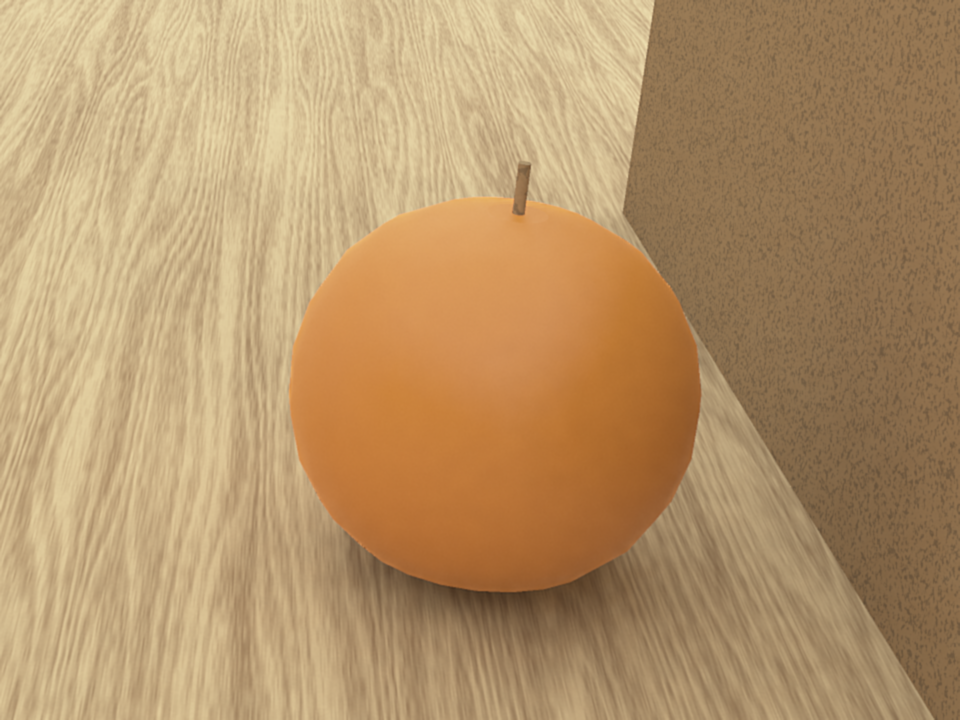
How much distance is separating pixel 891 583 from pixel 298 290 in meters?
0.211

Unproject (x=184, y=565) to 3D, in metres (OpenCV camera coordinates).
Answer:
(-0.059, 0.041, 0.394)

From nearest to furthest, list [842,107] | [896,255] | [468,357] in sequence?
[468,357] → [896,255] → [842,107]

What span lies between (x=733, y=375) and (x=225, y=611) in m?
0.184

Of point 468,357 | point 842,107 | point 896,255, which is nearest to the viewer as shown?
point 468,357

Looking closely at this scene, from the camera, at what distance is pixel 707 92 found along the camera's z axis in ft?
1.830

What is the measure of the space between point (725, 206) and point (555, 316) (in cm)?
18.3

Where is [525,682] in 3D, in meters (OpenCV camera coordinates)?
(0.008, 0.060, 0.368)

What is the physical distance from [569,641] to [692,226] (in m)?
0.208

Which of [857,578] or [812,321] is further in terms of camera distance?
[812,321]

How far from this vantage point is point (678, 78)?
591mm

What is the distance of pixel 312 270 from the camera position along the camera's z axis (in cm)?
56.5

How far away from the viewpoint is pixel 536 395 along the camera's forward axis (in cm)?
35.6

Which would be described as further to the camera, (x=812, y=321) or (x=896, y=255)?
(x=812, y=321)

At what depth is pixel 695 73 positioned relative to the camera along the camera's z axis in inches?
22.51

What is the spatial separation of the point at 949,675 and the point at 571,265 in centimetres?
10.4

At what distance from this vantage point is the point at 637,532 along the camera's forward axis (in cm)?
38.3

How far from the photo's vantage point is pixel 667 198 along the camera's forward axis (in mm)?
595

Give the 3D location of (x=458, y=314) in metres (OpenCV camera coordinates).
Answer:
(-0.004, -0.008, 0.360)

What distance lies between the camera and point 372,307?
1.204 feet

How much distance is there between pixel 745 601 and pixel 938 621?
4.7 centimetres

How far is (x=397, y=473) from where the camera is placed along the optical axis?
363mm
